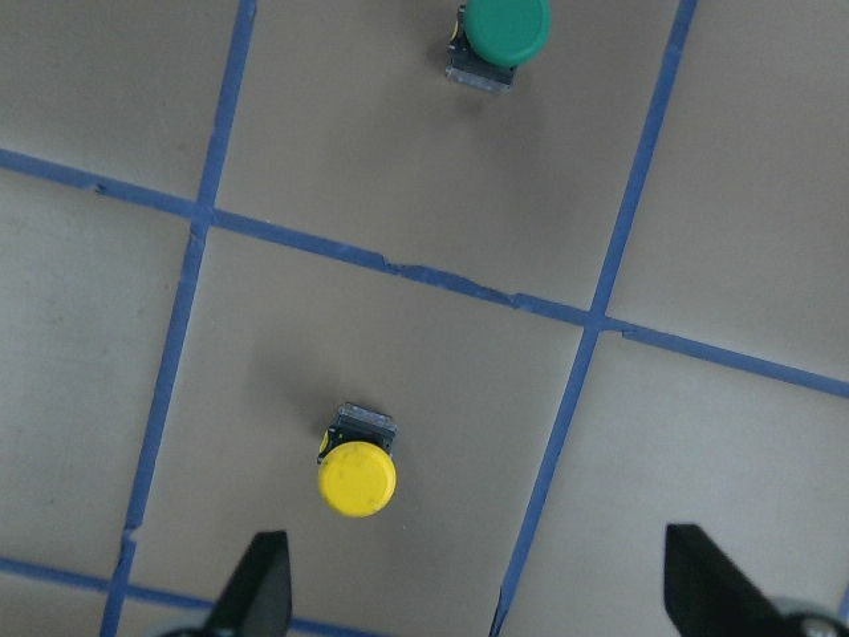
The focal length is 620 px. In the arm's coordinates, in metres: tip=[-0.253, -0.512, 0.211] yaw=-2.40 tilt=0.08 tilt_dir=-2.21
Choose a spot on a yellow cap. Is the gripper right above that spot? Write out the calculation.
Yellow cap: at (358, 471)
Going straight down, the gripper lands at: (418, 380)
Error right in the image ≈ -0.035 m
Error up in the image ≈ -0.029 m
Image right, in the arm's axes = (cos(yaw), sin(yaw)) = (cos(-2.40), sin(-2.40)) = (-0.737, -0.675)
Image up, in the arm's axes = (-sin(yaw), cos(yaw)) = (0.675, -0.737)
Move = error right · image right + error up · image up = -0.035 · (-0.737, -0.675) + (-0.029) · (0.675, -0.737) = (0.006, 0.045) m
New position = tip + move = (-0.253, -0.512) + (0.006, 0.045) = (-0.247, -0.467) m
Length of the move = √(0.006² + 0.045²) = 0.045 m
Lined up (within 0.02 m)? 0.045 ≥ 0.02, so no
